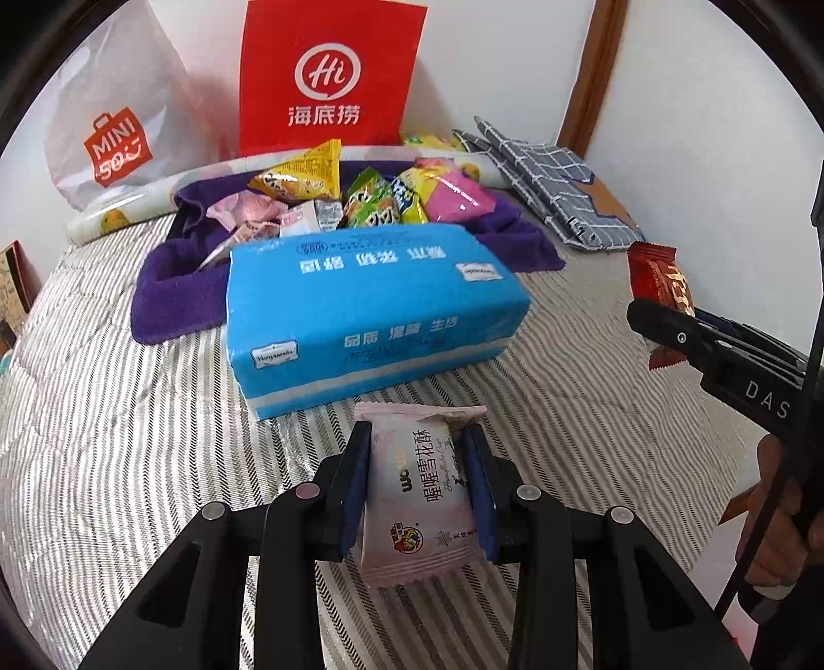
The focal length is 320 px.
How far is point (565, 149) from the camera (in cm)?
51.9
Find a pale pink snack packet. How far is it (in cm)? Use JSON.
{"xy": [418, 524], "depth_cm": 9.0}
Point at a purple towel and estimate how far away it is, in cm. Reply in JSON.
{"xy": [175, 301], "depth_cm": 15.6}
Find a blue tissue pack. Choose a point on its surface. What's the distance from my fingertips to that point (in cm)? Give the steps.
Where the fingertips would meet: pixel (417, 433), depth ≈ 13.1 cm
Blue tissue pack: pixel (336, 315), depth ≈ 12.8 cm
Forward = object depth − fingertip depth = 12.8 − 13.1 = -0.3 cm
Right of the fingertips ≈ -3.4 cm
Down from the fingertips ≈ -5.0 cm
Straight-line distance = √(forward² + right² + down²) = √((-0.3)² + (-3.4)² + (-5.0)²) = 6.1 cm
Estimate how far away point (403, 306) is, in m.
0.139
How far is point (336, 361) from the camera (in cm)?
13.7
